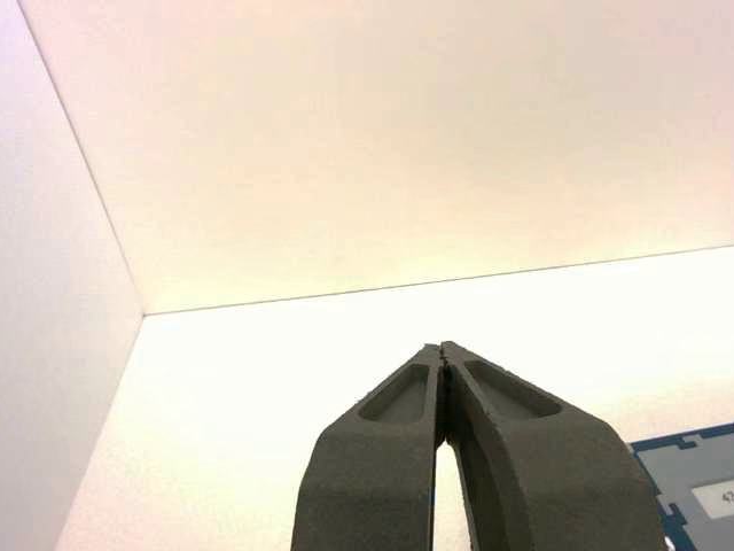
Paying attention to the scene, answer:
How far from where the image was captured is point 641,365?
577 mm

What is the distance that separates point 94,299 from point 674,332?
713 mm

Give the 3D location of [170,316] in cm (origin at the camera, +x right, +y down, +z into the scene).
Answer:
(-27.6, 5.8, 72.7)

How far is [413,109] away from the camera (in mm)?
593

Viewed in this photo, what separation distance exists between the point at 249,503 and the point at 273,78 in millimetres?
446

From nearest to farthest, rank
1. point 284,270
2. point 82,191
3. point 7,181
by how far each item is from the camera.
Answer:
point 7,181 < point 82,191 < point 284,270

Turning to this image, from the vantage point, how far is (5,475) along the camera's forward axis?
1.377 ft

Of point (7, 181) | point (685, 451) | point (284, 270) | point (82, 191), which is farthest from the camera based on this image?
point (284, 270)

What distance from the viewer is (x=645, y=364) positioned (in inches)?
22.78

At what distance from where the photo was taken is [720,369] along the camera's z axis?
0.561 m

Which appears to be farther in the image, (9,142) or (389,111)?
(389,111)

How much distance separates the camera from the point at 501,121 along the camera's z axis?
0.609 meters

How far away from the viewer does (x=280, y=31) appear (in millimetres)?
535

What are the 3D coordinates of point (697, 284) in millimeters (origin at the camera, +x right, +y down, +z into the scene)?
(488, 12, 690)

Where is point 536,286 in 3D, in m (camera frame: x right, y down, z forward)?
(0.251, 0.016, 0.718)

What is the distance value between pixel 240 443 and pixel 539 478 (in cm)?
52.2

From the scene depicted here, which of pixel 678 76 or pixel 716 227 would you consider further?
pixel 716 227

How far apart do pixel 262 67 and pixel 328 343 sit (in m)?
0.340

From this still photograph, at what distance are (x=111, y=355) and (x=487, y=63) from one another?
1.842ft

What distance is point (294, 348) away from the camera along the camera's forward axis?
2.144 ft

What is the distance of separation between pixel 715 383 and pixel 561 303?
209 millimetres

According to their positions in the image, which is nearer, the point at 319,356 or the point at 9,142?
the point at 9,142

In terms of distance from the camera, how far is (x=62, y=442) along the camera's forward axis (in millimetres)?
498
